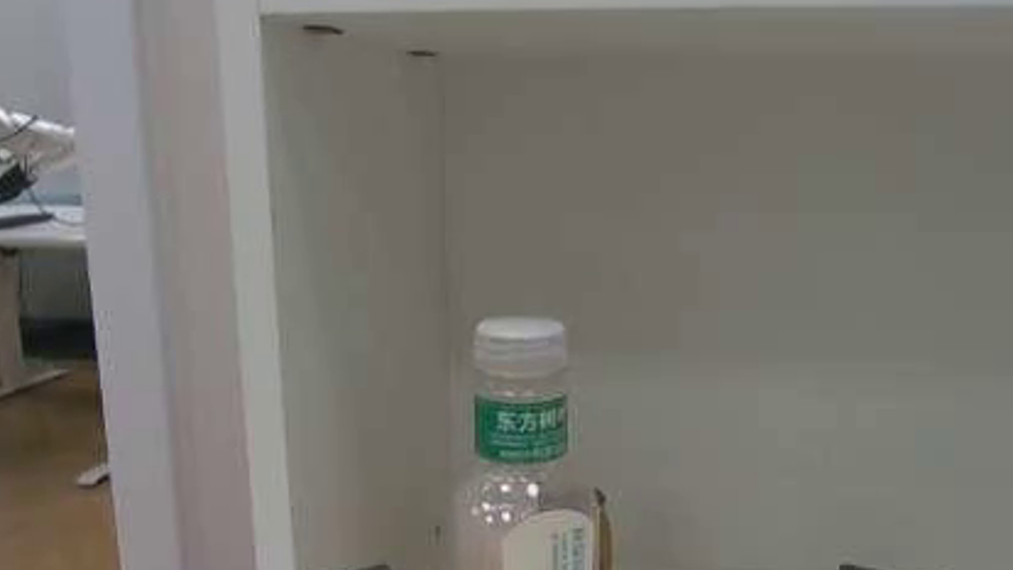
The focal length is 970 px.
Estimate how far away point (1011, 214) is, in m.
0.558
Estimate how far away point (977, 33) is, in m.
0.405
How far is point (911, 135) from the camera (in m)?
0.558
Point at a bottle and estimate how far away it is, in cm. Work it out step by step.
Location: (527, 532)
Edge pixels: (458, 492), (593, 492)
Size in the image = 593 − 458 = 135 px
Real size ≈ 5.9 cm
Depth = focal length × real size ÷ size in the image = 970 × 5.9 ÷ 135 = 42.4 cm
